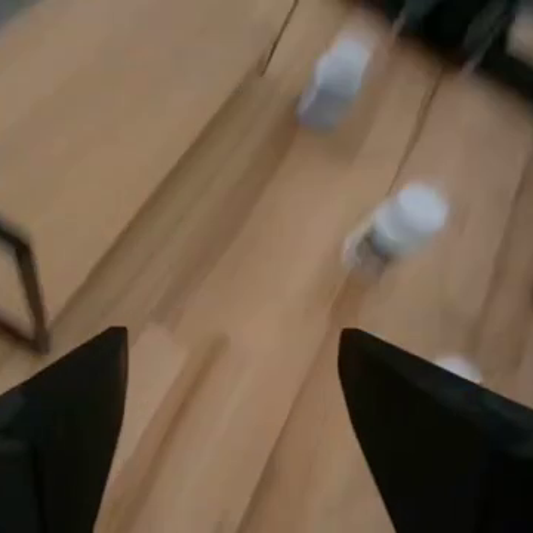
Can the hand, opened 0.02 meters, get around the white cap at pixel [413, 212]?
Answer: No
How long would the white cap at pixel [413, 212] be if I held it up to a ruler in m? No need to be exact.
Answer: Approx. 0.06 meters
